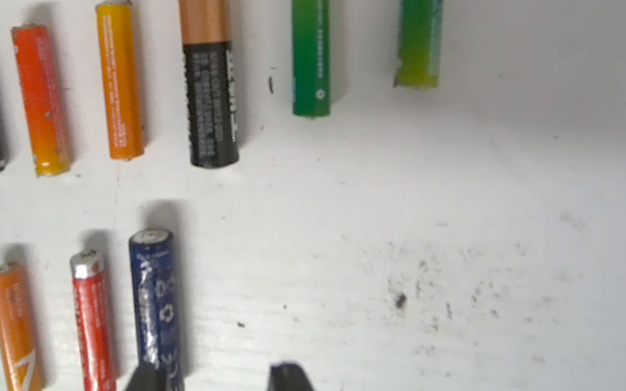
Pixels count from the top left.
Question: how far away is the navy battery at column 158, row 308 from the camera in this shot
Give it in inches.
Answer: 6.2

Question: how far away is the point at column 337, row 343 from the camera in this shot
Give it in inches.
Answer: 6.7

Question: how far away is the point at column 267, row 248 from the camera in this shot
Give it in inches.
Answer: 6.4

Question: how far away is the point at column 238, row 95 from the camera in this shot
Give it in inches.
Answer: 5.9

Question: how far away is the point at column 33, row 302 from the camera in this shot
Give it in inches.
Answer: 6.6

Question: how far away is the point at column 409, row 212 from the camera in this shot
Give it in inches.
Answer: 6.3

